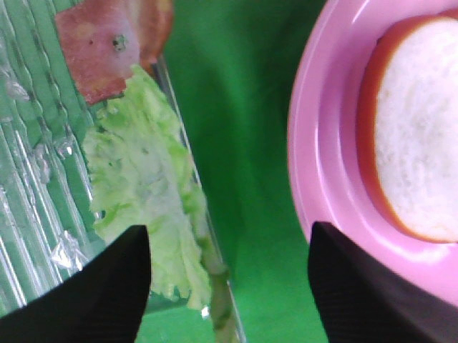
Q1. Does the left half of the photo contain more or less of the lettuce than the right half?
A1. more

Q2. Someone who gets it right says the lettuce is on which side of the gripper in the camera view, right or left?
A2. left

